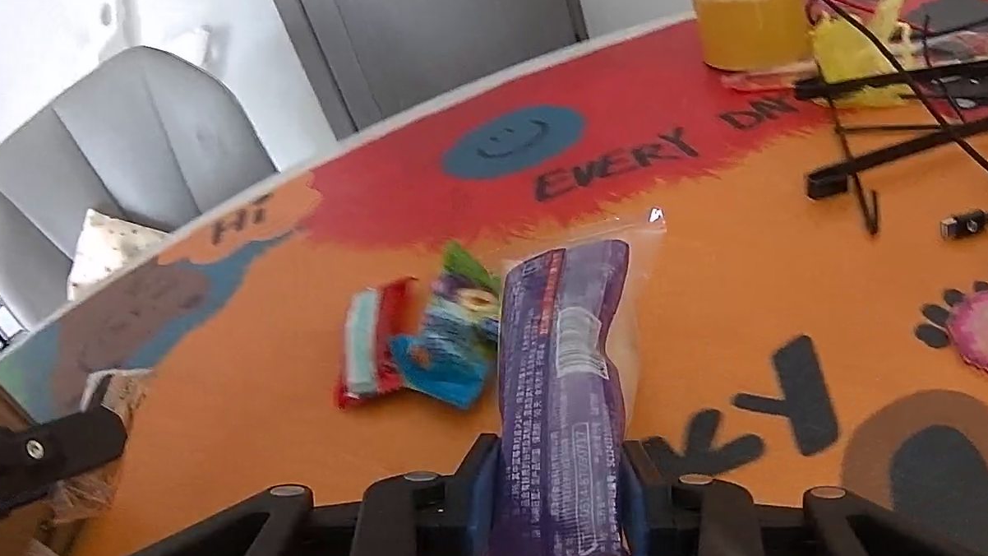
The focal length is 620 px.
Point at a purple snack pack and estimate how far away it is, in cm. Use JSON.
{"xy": [560, 391], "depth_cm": 13.4}
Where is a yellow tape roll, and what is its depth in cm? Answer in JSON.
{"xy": [752, 23], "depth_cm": 36.2}
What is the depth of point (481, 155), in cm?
38.6
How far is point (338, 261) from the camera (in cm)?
33.8
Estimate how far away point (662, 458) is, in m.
0.20
